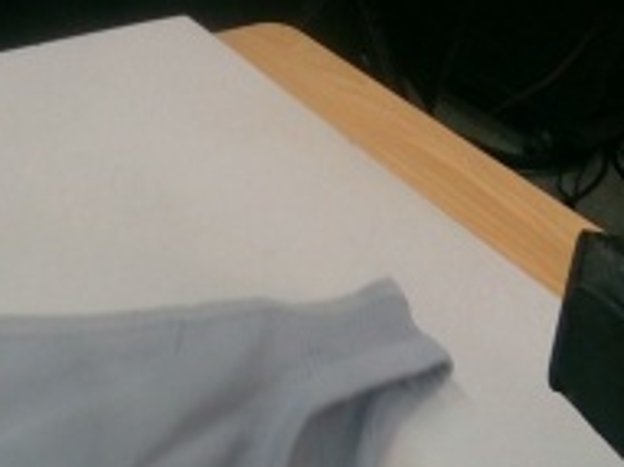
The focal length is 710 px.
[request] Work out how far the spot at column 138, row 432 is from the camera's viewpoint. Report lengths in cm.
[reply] I'd estimate 21cm.
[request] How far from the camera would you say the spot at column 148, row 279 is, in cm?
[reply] 33cm.
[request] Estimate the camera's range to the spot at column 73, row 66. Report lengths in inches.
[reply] The spot at column 73, row 66 sits about 18in away.
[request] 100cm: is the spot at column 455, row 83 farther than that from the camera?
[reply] Yes.
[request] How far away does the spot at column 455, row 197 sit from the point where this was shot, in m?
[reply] About 0.45m.
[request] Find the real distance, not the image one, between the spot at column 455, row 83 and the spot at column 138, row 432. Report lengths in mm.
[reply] My estimate is 1514mm.
